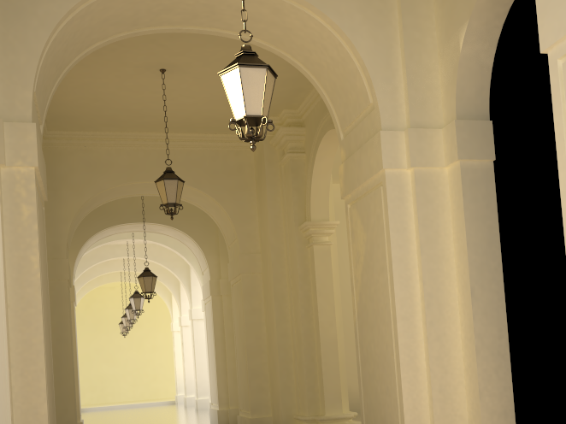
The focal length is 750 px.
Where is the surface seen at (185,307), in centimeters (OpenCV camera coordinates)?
(-434, 422, 3317)

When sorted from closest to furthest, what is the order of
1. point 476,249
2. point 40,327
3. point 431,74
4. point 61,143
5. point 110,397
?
point 40,327, point 476,249, point 431,74, point 61,143, point 110,397

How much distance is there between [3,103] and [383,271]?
166 inches

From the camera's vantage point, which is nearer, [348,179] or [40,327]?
[40,327]

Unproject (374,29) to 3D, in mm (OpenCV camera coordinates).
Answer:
(1016, -1995, 8636)

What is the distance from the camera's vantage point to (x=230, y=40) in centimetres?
1220

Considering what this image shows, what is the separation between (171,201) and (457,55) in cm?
594

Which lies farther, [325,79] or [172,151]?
[172,151]

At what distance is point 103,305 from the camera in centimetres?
4141

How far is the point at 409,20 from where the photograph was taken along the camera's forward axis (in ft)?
28.4

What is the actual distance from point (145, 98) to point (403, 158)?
24.0 feet

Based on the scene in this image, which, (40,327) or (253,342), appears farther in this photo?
(253,342)

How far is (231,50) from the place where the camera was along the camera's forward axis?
12.5m

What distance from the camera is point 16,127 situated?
7442mm

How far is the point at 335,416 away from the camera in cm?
1388

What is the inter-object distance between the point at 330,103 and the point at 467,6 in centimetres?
230

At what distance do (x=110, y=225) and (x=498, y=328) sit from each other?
47.2 ft

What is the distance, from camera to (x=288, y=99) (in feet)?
48.8

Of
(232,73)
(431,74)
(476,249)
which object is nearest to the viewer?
(232,73)

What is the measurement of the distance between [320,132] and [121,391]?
30.3 m

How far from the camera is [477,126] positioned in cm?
819

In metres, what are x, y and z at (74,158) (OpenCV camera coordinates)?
(-4.29, -1.06, 16.06)

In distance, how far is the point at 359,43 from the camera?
337 inches
